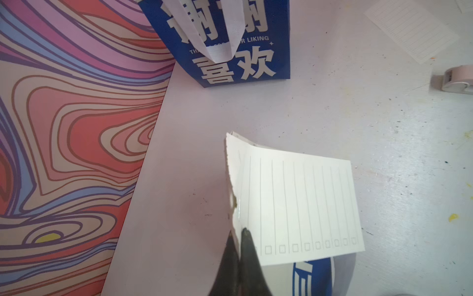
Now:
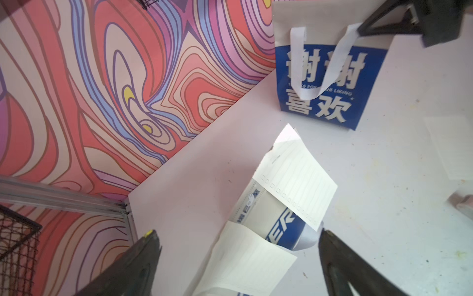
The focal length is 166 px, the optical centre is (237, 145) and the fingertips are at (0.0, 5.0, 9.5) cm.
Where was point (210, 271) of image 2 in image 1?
out of view
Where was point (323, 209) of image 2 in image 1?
[352, 210]
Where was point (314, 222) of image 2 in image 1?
[352, 241]
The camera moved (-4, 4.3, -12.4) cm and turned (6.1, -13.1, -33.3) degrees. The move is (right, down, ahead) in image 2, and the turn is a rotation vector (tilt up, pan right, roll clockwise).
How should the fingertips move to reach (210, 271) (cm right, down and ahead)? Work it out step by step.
Same point in image 1: out of view, so can't triangulate
Depth ≈ 18.1 cm
Right of the camera ≈ -3.0 cm
Down from the camera ≈ 12.9 cm
From the fingertips = (right, down, depth) − fingertips = (-3.0, 12.9, 18.1) − (0.0, 5.0, 9.5) = (-3.0, 7.9, 8.6) cm
Would the fingertips close on that exact spot? no
